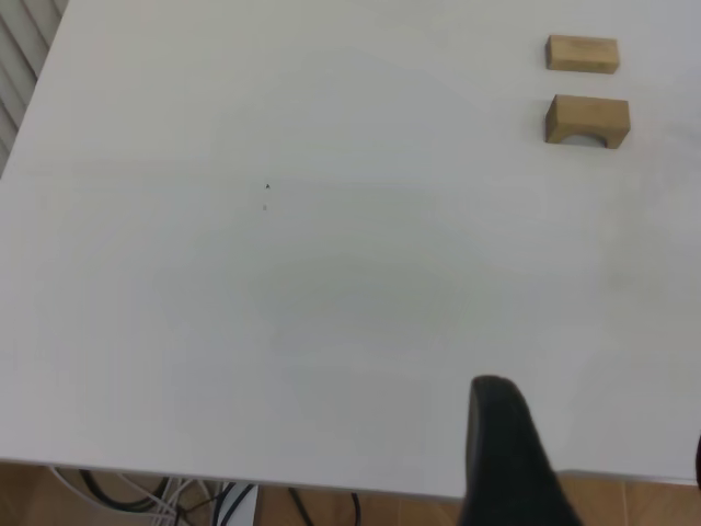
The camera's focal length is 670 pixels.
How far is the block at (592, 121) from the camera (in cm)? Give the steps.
Real size ≈ 6.7 cm
Edges: (545, 118), (629, 125)
Size in pixels = √((629 − 545)² + (125 − 118)²) = 84 px
Depth = focal length × real size ÷ size in pixels = 670 × 6.7 ÷ 84 = 53.4 cm
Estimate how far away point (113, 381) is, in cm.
47.6
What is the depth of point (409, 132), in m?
0.58
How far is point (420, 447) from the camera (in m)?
0.46
